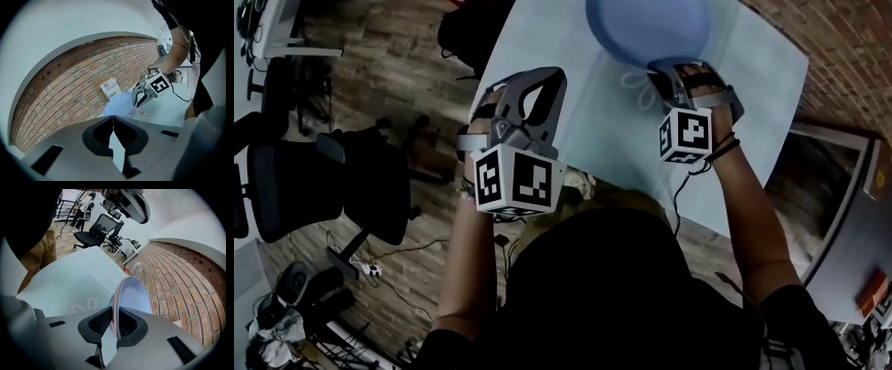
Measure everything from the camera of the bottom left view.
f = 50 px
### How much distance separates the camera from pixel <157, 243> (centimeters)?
107.1 cm.

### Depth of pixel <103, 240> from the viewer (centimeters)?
96.3 cm.

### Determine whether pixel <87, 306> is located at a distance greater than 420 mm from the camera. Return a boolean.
False

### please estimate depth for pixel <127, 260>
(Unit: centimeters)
192.5 cm.

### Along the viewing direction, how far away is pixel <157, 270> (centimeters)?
54.0 cm.

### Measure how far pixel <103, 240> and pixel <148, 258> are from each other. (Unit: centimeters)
99.2 cm.

